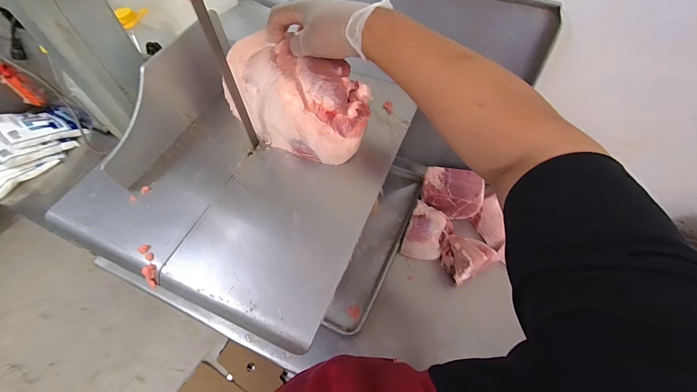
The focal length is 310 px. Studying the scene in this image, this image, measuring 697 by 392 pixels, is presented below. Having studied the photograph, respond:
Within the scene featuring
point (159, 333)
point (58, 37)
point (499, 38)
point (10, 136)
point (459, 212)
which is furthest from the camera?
point (159, 333)

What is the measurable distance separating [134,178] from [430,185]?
1.879ft

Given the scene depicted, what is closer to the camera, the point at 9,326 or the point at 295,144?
the point at 295,144

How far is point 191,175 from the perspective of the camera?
1.368 feet

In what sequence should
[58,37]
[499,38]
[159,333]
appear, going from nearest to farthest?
1. [58,37]
2. [499,38]
3. [159,333]

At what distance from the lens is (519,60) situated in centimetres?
56.5

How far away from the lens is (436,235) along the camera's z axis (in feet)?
2.270

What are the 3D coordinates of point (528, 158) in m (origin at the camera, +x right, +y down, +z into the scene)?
(0.162, -0.034, 0.278)

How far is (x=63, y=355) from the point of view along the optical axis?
1338 mm

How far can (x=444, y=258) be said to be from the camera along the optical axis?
69.9cm

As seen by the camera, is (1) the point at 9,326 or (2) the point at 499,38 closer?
(2) the point at 499,38

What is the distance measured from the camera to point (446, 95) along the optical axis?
0.314m

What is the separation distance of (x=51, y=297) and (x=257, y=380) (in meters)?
1.050

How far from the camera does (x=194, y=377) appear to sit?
1275mm

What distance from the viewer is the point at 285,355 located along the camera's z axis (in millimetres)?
616

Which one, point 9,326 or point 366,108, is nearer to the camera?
point 366,108

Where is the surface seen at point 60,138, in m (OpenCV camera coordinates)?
(-0.884, -0.176, 0.947)

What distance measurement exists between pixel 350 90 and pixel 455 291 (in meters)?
0.520

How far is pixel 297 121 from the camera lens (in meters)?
0.378

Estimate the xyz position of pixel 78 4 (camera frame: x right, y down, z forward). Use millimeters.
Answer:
(-311, -220, 355)

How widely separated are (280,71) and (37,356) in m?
1.787

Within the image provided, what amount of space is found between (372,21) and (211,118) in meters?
0.283

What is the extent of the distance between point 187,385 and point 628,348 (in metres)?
1.489
